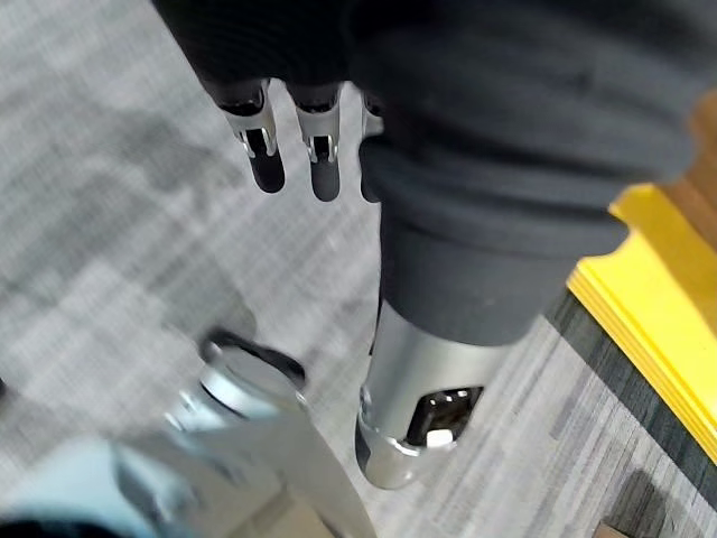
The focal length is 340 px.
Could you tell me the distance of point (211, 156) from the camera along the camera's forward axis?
0.56 m

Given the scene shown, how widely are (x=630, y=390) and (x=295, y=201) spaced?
859mm

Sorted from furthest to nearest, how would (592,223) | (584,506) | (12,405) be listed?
1. (584,506)
2. (12,405)
3. (592,223)

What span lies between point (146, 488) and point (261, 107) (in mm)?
152

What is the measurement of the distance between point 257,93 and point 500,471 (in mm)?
743

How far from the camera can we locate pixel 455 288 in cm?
6.7

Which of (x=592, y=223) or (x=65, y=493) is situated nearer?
(x=592, y=223)

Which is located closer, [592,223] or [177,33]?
[592,223]

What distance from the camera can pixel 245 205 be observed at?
564 mm

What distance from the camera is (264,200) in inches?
22.56

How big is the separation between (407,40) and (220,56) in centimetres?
5.8

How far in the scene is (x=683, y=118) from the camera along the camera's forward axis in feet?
0.17

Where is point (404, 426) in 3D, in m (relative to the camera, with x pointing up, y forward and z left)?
(-0.039, 0.089, -0.010)

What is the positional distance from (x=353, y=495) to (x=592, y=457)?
2.501 ft

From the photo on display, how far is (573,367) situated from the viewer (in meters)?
0.73

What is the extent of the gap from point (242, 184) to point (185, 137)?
114mm

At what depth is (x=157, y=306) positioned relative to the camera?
0.52 meters

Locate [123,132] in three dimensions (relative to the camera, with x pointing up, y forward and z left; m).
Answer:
(0.229, 0.529, 0.383)

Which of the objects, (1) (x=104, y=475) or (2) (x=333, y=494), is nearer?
(1) (x=104, y=475)

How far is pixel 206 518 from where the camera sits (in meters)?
0.12

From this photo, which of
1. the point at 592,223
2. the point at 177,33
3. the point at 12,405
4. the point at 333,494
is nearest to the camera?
the point at 592,223

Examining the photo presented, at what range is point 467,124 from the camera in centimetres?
5.2

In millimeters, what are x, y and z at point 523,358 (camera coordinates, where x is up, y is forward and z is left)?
(-160, 687, -314)
